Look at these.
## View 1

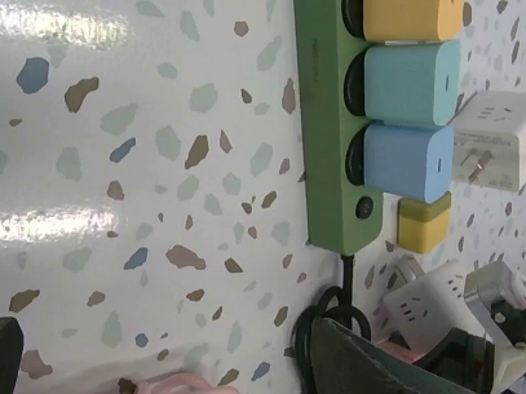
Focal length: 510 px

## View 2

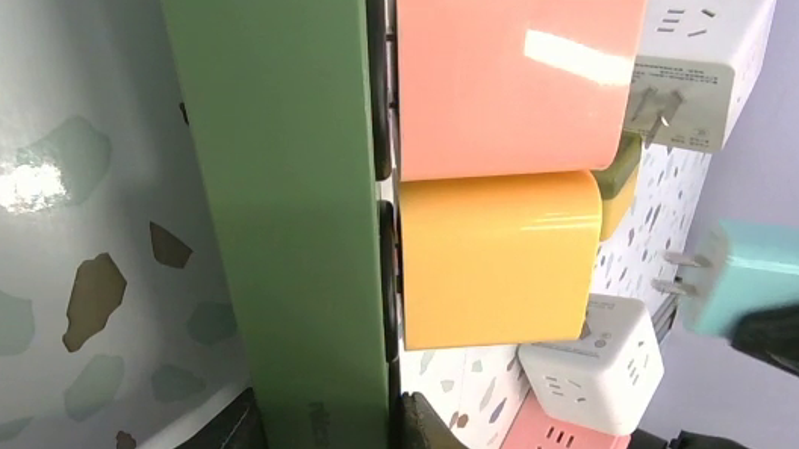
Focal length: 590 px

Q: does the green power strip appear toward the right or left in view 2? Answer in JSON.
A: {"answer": "left"}
